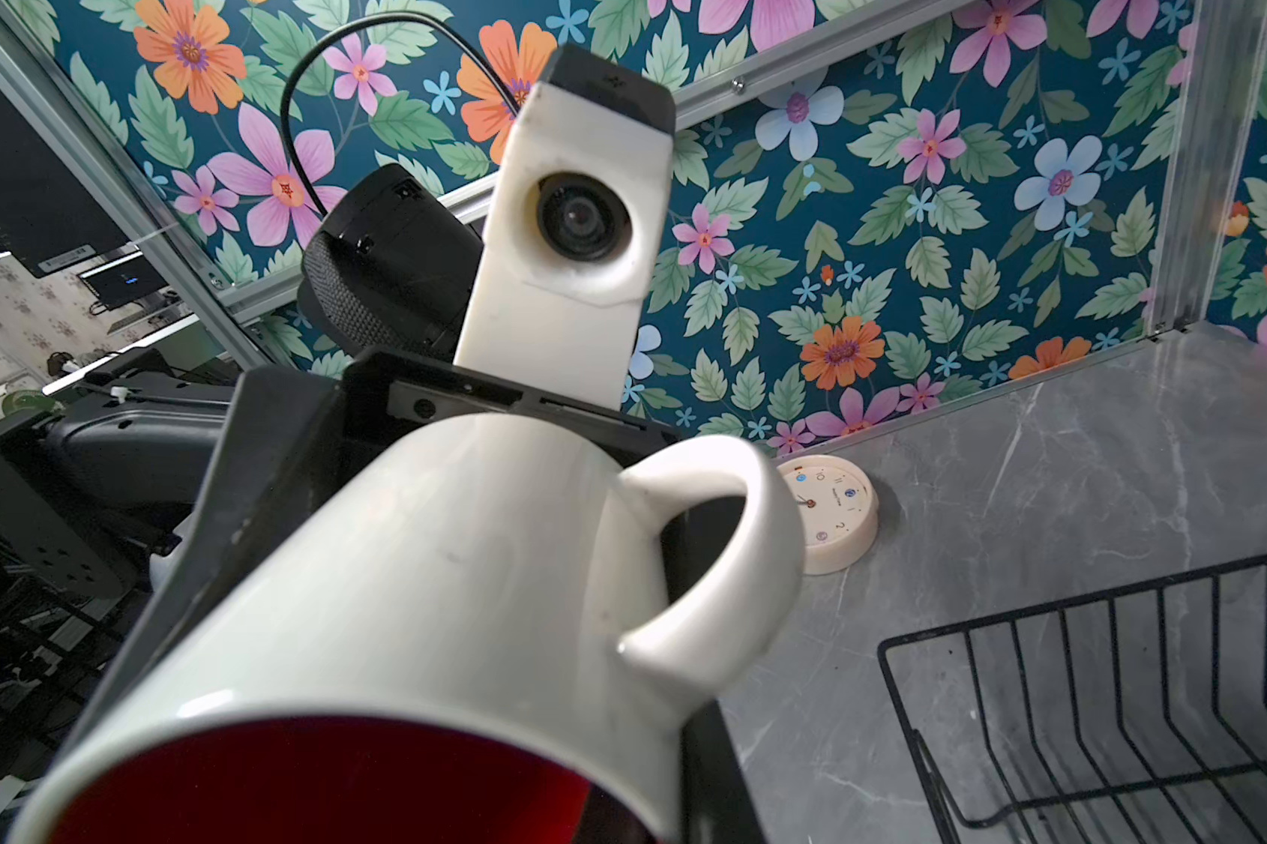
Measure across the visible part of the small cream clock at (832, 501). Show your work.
Physical size ≈ 11.7 cm
Edges: (820, 455), (849, 565)
Size in the image = √((849 − 820)² + (565 − 455)²) = 114 px
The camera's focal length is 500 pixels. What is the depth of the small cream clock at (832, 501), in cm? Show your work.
Depth = focal length × physical size ÷ size in the image = 500 × 11.7 ÷ 114 = 51.3 cm
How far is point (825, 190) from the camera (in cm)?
54.1
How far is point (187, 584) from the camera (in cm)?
8.3
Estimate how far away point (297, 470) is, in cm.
10.6
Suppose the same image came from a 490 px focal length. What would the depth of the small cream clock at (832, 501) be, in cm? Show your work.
Depth = focal length × physical size ÷ size in the image = 490 × 11.7 ÷ 114 = 50.3 cm
